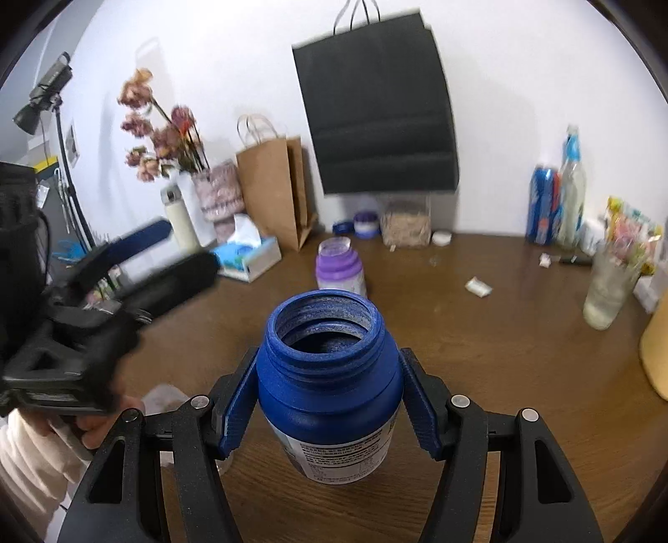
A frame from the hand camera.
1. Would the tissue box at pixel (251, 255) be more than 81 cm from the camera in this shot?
No.
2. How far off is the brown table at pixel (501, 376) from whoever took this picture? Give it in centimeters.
22.3 cm.
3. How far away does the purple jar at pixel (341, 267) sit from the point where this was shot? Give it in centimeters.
32.0 cm.
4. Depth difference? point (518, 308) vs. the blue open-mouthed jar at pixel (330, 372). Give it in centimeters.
22.0 cm.
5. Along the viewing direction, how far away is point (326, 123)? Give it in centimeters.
40.1 cm.
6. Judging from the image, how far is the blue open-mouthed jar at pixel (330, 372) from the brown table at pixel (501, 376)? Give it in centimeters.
25.1 cm.
